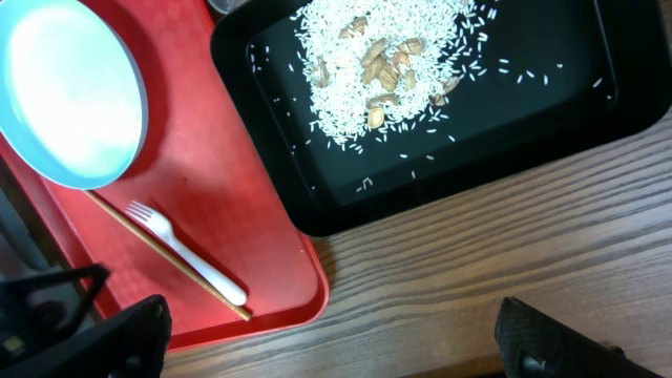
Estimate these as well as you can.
How much more forward travel do the fingers need to be level with the wooden chopstick @ [118, 215]?
(A) 35 centimetres (B) 25 centimetres
(B)
The distance from the gripper fingertips to the white fork @ [150, 218] is what?
(A) 67 centimetres (B) 95 centimetres (C) 47 centimetres (D) 33 centimetres
(D)
Looking at the image, is the wooden chopstick @ [118, 215] situated on the gripper's left or right?
(A) right (B) left
(B)
